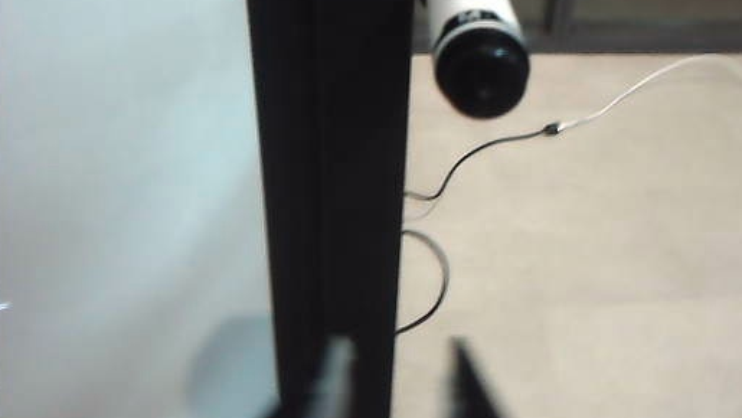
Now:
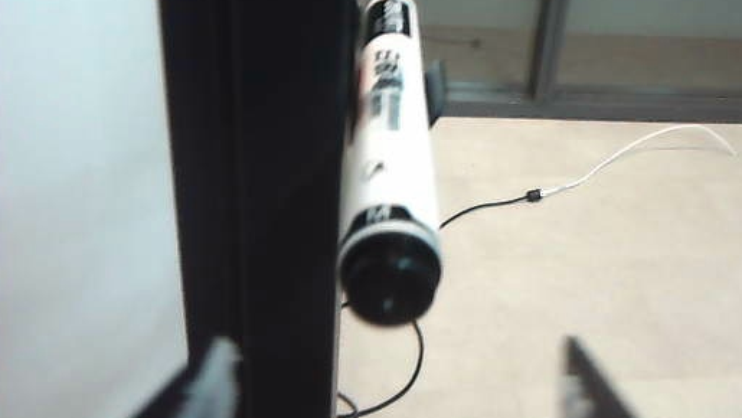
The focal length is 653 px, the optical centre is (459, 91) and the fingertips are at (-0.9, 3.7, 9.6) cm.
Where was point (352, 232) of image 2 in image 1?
[445, 33]
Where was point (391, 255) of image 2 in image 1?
[487, 47]
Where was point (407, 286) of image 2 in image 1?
[500, 77]
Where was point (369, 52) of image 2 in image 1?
out of view
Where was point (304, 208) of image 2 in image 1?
[382, 48]
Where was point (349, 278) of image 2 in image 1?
[446, 73]
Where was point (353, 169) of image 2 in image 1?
out of view
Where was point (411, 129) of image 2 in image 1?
out of view
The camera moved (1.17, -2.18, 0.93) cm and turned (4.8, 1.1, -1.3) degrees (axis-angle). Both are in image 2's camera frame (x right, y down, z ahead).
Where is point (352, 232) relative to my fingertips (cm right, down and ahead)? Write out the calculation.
In image 1: (445, 33)
Lens distortion: small
With the camera's turn undone = (445, 33) rotated by (-4.8, -1.1, 1.3) degrees = (433, 87)
Shift in y = 87 - 232 = -145 px
Pixels from centre = 87 - 91 = -4 px
Depth = (focal length · move down - pixels from centre · move ahead) / shift = (653 · (-2.18) - (-4) · 0.93) / (-145) = (-1423.54 - (-3.72)) / (-145) = -1419.82 / (-145) = 9.8 cm
Right of the camera = (x - centre x) · depth / focal length = (352 - 459) · 9.8 / 653 = -1.6 cm
Down from the camera = (y - centre y) · depth / focal length = (232 - 91) · 9.8 / 653 = 2.1 cm
Offset = (right, down, depth) - fingertips = (-1.6, 2.1, 9.8) - (-0.9, 3.7, 9.6) = (-0.7, -1.6, 0.2) cm
Between the fingers? maybe
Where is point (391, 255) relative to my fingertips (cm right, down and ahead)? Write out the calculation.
In image 1: (487, 47)
Lens distortion: small
With the camera's turn undone = (487, 47) rotated by (-4.8, -1.1, 1.3) degrees = (475, 102)
Shift in y = 102 - 255 = -153 px
Pixels from centre = 102 - 91 = 11 px
Depth = (focal length · move down - pixels from centre · move ahead) / shift = (653 · (-2.18) - 11 · 0.93) / (-153) = (-1423.54 - 10.23) / (-153) = -1433.77 / (-153) = 9.4 cm
Right of the camera = (x - centre x) · depth / focal length = (391 - 459) · 9.4 / 653 = -1.0 cm
Down from the camera = (y - centre y) · depth / focal length = (255 - 91) · 9.4 / 653 = 2.4 cm
Offset = (right, down, depth) - fingertips = (-1.0, 2.4, 9.4) - (-0.9, 3.7, 9.6) = (-0.1, -1.3, -0.2) cm
Between the fingers? maybe
